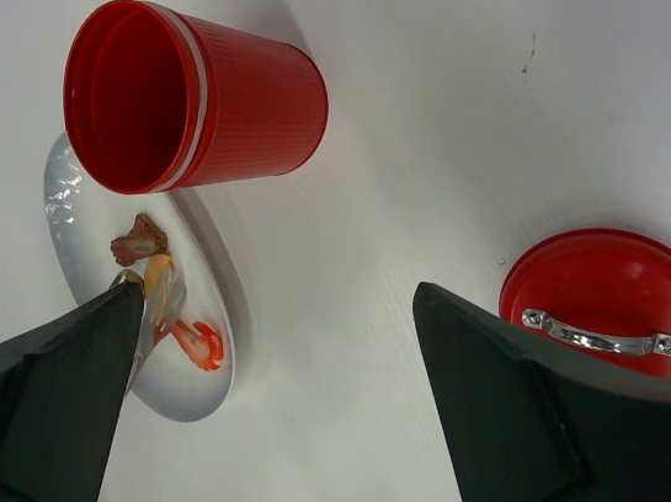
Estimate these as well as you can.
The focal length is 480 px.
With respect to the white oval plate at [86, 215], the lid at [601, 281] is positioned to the right in the frame.
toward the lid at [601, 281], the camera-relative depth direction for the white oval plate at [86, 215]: closer
